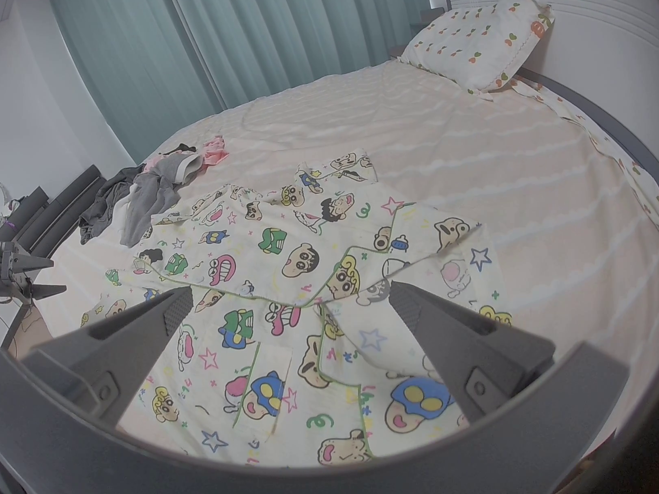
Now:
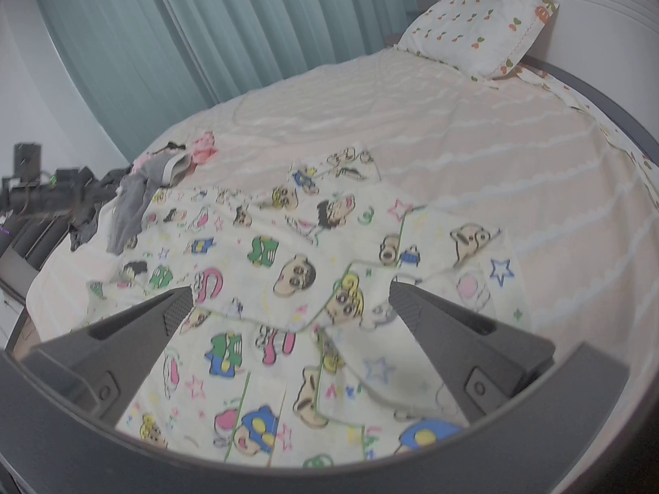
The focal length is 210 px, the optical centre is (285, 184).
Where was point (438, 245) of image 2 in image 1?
[424, 235]
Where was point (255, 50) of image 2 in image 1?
[264, 58]
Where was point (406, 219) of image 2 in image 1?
[398, 213]
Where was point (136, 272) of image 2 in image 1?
[152, 260]
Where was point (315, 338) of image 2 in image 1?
[318, 311]
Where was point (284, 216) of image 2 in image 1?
[292, 211]
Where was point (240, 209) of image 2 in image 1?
[251, 205]
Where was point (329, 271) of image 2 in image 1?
[330, 256]
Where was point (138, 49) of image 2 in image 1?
[150, 52]
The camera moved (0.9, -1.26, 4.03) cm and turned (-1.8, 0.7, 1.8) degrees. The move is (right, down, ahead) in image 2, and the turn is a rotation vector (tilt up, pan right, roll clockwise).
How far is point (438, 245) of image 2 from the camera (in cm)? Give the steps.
Same point in image 1: (424, 235)
Lens distortion: too large to triangulate
Depth by eye ≈ 16.2 cm
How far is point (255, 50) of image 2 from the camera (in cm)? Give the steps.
Same point in image 1: (264, 58)
Lens distortion: too large to triangulate
Depth by eye ≈ 130.6 cm
